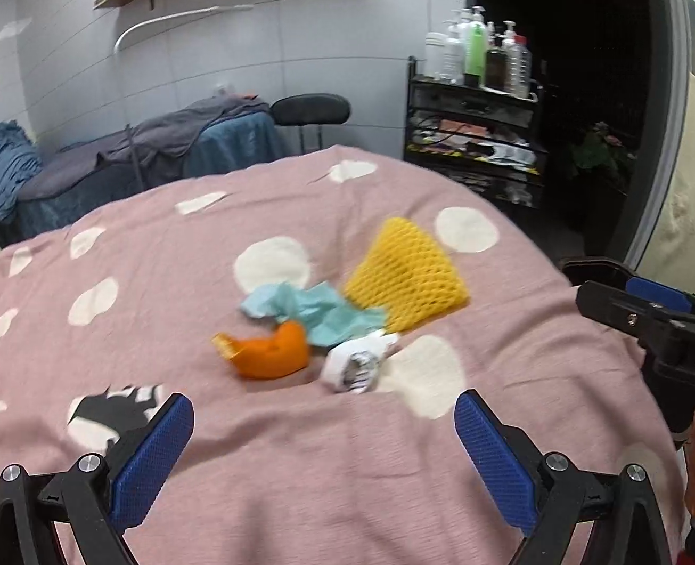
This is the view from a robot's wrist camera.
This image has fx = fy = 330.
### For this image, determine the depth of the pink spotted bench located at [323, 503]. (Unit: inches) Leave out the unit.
4.9

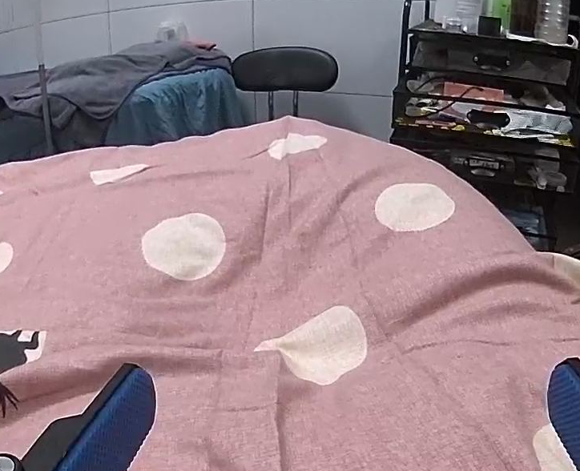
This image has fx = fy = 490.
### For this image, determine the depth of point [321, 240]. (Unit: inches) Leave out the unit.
15.8

